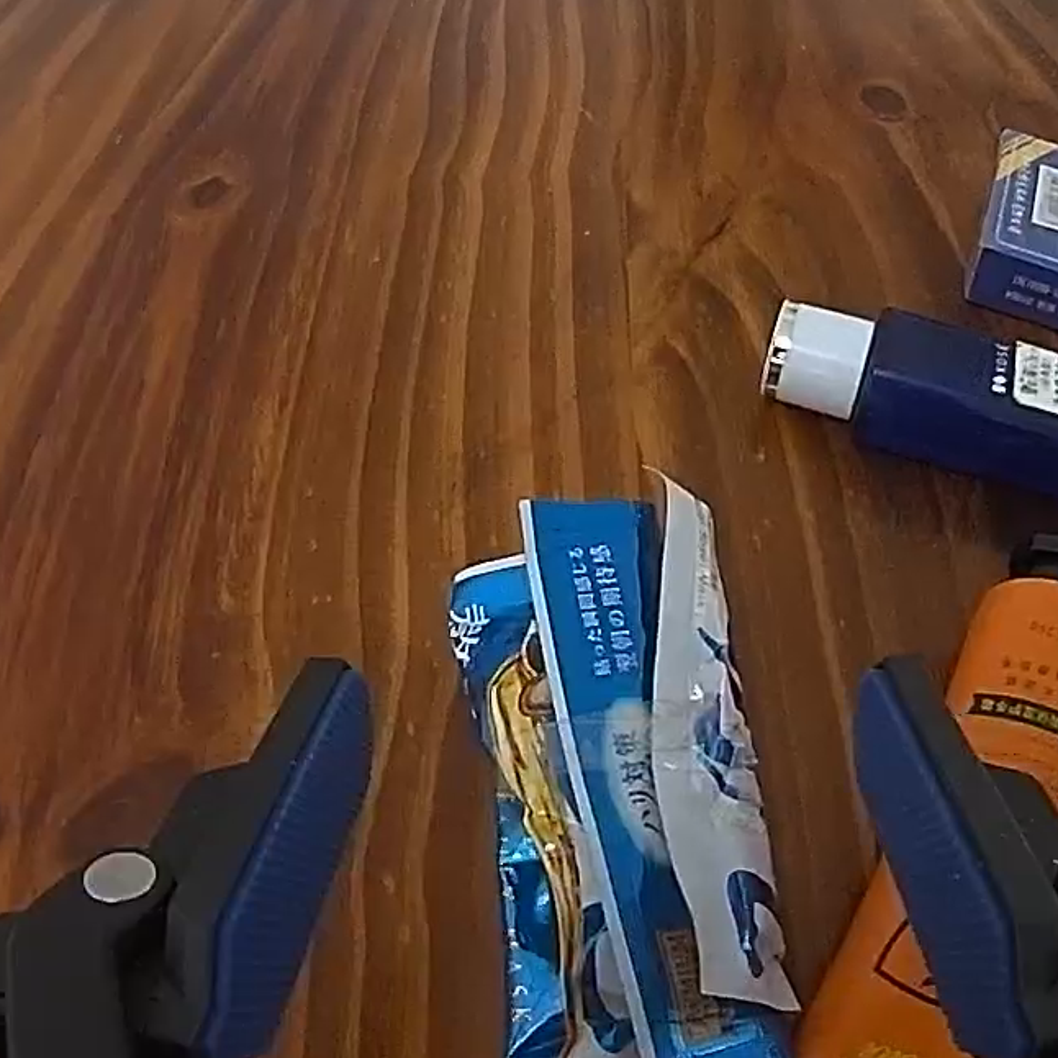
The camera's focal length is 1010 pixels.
**Question:** Can you estimate how wide the white cap at [816, 356] actually is?
**Answer:** 1.9cm

**Question:** What's the depth to the white cap at [816, 356]?
A. 19.0cm
B. 31.5cm
**Answer:** A

